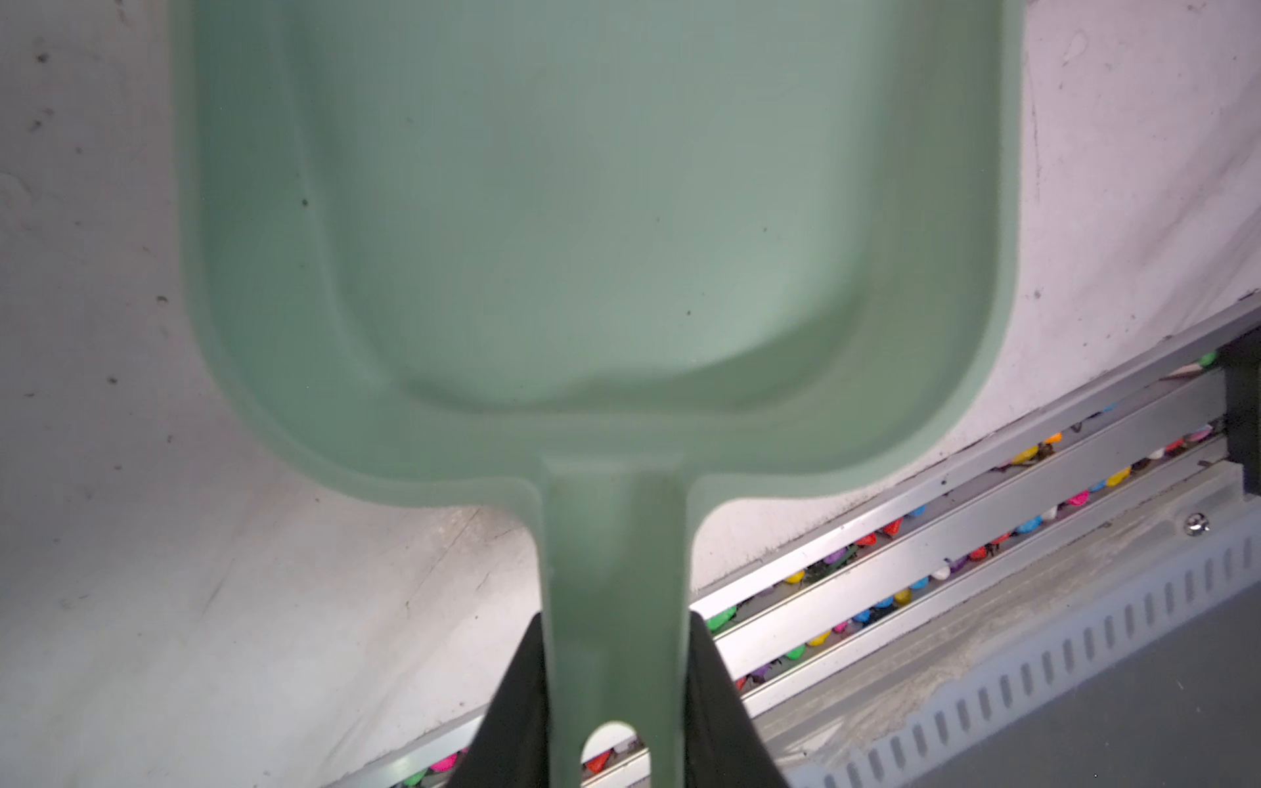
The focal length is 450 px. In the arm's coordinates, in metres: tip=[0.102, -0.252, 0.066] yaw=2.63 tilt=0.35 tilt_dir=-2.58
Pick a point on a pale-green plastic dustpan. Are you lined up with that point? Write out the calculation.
Pale-green plastic dustpan: at (601, 258)
Spot straight below the gripper: (616, 644)
Gap right in the picture ≈ 0.000 m
Gap up in the picture ≈ 0.076 m
Picture right, in the arm's axes = (cos(yaw), sin(yaw)) = (cos(2.63), sin(2.63)) = (-0.872, 0.490)
Picture up, in the arm's axes = (-sin(yaw), cos(yaw)) = (-0.490, -0.872)
Move = gap right * picture right + gap up * picture up = 0.000 * (-0.872, 0.490) + 0.076 * (-0.490, -0.872) = (-0.037, -0.066) m
New position = tip + move = (0.102, -0.252) + (-0.037, -0.066) = (0.065, -0.318) m
Distance to move = sqrt((-0.037)^2 + (-0.066)^2) = 0.076 m
Lined up (within 0.02 m)? 0.076 >= 0.02, so no
